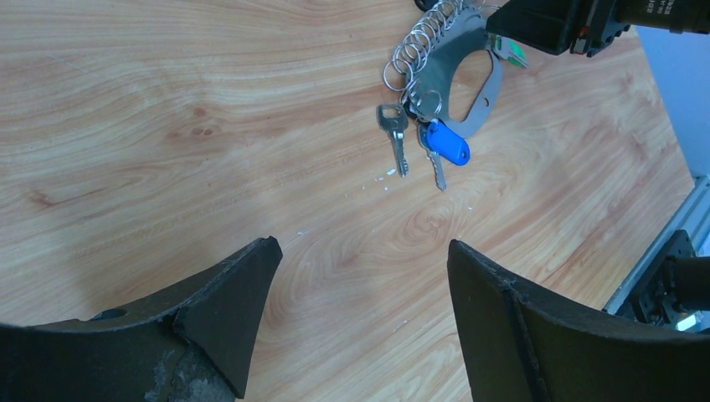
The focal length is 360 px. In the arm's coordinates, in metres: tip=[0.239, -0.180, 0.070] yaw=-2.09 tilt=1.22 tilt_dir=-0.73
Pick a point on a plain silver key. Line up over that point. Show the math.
Plain silver key: pixel (432, 154)
Going straight down, the gripper lands at: (299, 261)
Gap right in the image ≈ 0.101 m
Gap up in the image ≈ 0.088 m
Image right, in the arm's axes = (cos(yaw), sin(yaw)) = (cos(-2.09), sin(-2.09)) = (-0.496, -0.868)
Image up, in the arm's axes = (-sin(yaw), cos(yaw)) = (0.868, -0.496)
Move = gap right × image right + gap up × image up = 0.101 × (-0.496, -0.868) + 0.088 × (0.868, -0.496) = (0.026, -0.131) m
Target = tip + move = (0.239, -0.180) + (0.026, -0.131) = (0.265, -0.311) m
Length of the move = √(0.026² + (-0.131)²) = 0.134 m
Lined up already (within 0.02 m)? 0.134 ≥ 0.02, so no
